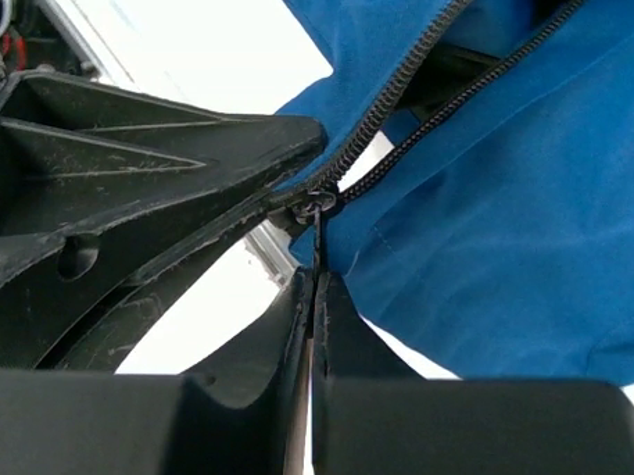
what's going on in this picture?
black gripper fingers are at the zipper of a piece of blue fabric, with a white surface behind it.
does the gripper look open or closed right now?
it looks closed, or nearly so, with its fingertips pinched around something small.
If you measured from the camera, would the spot at pixel (169,446) or the spot at pixel (303,125) be closer?
the spot at pixel (169,446)
how far away is the blue jacket at (563,153) from the camera in this shot
Roughly is fine.
0.25 m
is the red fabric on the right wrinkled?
it's blue, not red, and a bit wrinkled
How far does the zipper slider at (315,207) lie from the point of view of this shot? Roughly is fine.
0.15 m
I need to know which is nearer the camera, the spot at pixel (86,154) or the spot at pixel (24,18).
the spot at pixel (86,154)
